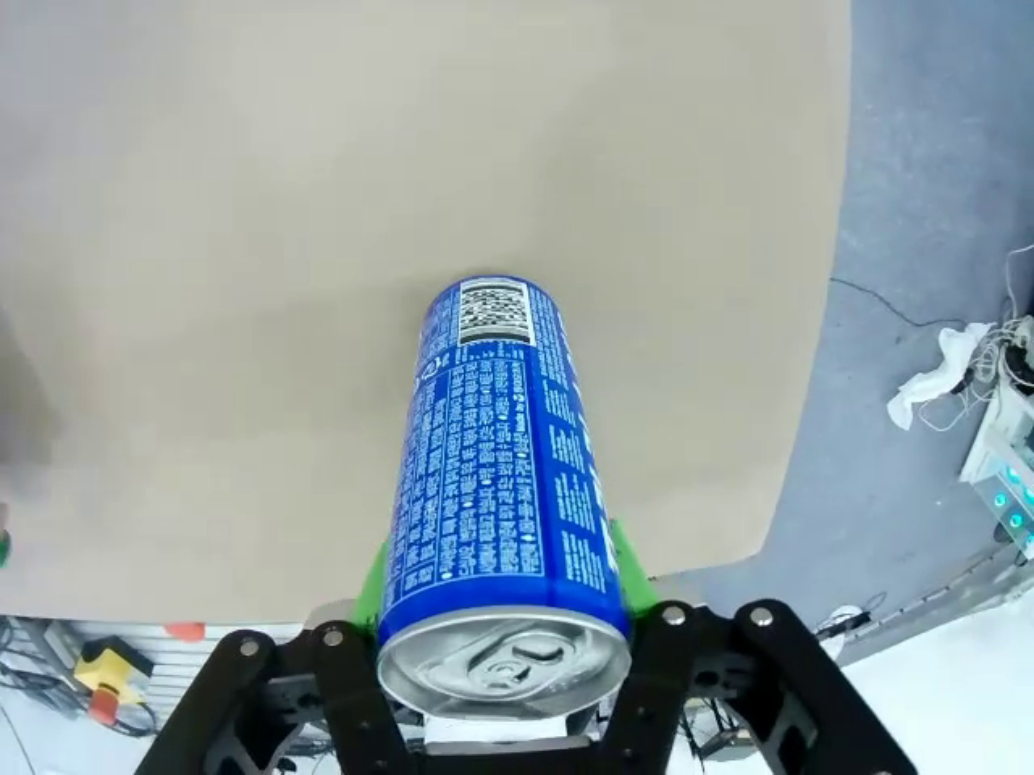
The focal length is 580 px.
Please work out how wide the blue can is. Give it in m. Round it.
Approximately 0.05 m
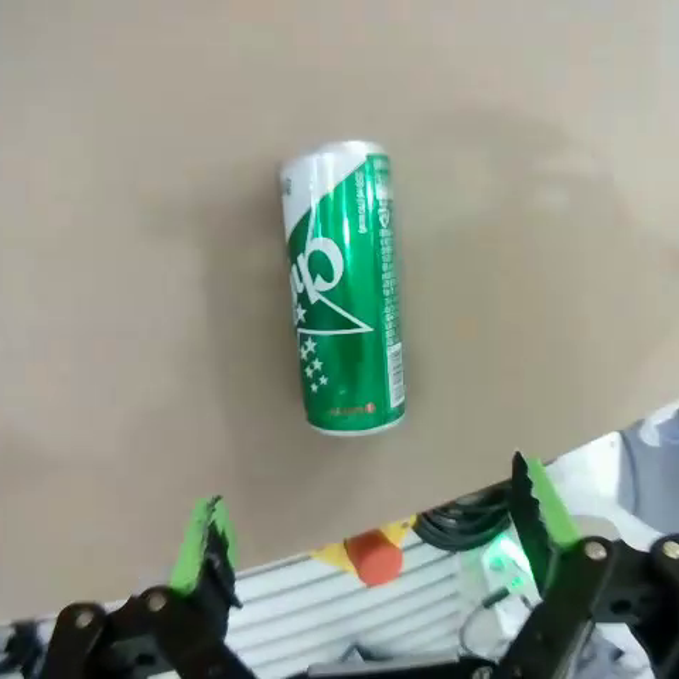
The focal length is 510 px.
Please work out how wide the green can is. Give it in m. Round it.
Approximately 0.05 m
